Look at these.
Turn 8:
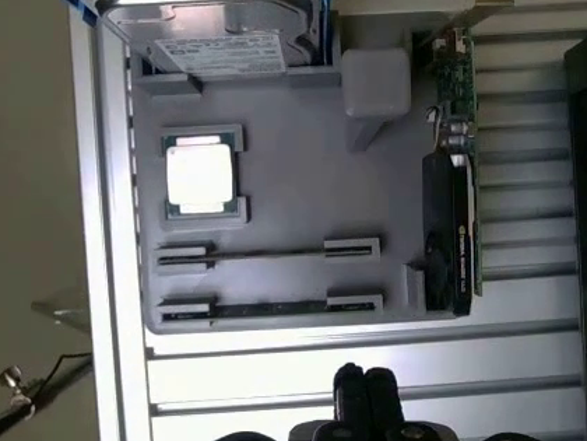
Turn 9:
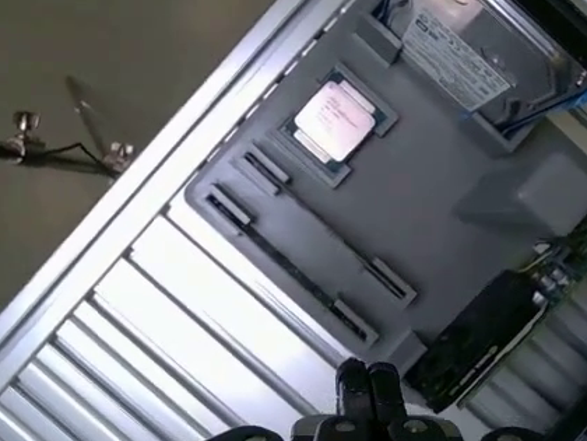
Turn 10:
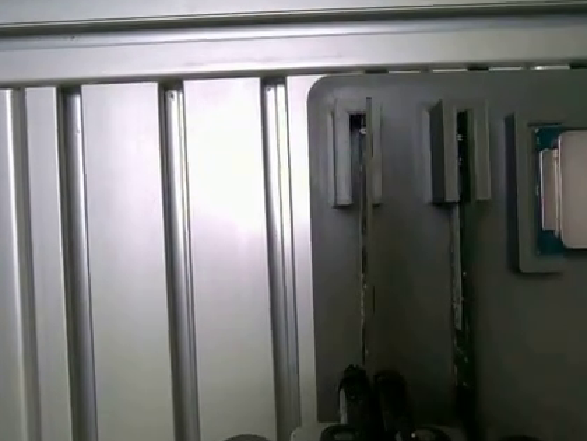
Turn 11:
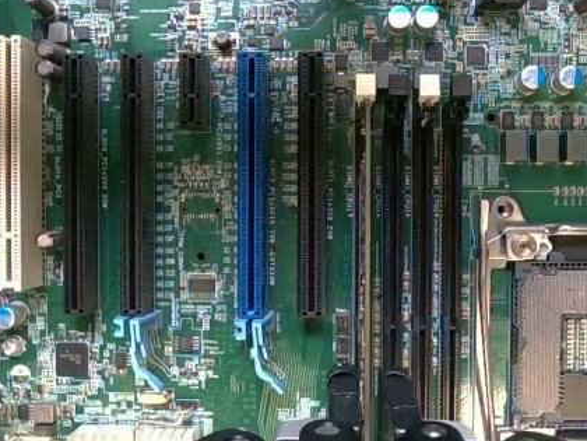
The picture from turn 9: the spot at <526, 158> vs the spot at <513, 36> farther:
The spot at <526, 158>
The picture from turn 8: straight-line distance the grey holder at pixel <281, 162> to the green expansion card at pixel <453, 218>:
12.6cm
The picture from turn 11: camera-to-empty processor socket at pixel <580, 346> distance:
18.6cm
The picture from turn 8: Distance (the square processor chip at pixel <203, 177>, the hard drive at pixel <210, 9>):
13.6cm
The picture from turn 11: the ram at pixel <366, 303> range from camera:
19.0cm
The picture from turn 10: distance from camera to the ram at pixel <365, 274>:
20.1cm
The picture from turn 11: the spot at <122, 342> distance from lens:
20.1cm
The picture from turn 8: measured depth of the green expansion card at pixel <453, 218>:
29.3cm
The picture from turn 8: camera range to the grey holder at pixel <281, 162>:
36.7cm
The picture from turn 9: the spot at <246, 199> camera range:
36.9cm
